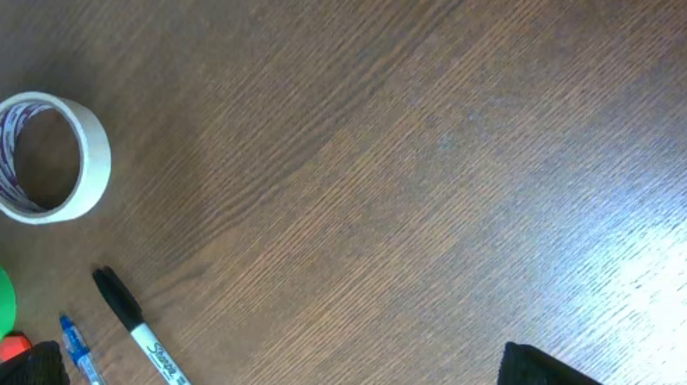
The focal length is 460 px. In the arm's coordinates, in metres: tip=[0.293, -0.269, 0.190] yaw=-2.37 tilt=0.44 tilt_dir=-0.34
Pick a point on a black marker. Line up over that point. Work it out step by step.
Black marker: pixel (154, 347)
Where the gripper would land: (353, 243)
Gap right in the image ~ -0.136 m
Gap up in the image ~ -0.077 m
Image right, in the arm's axes = (cos(yaw), sin(yaw)) = (cos(-2.37), sin(-2.37)) = (-0.717, -0.697)
Image up, in the arm's axes = (-sin(yaw), cos(yaw)) = (0.697, -0.717)
Move = gap right * image right + gap up * image up = -0.136 * (-0.717, -0.697) + (-0.077) * (0.697, -0.717) = (0.044, 0.150) m
New position = tip + move = (0.293, -0.269) + (0.044, 0.150) = (0.337, -0.119) m
Distance to move = sqrt(0.044**2 + 0.150**2) = 0.156 m
Lined up already (within 0.02 m)? 0.156 >= 0.02, so no
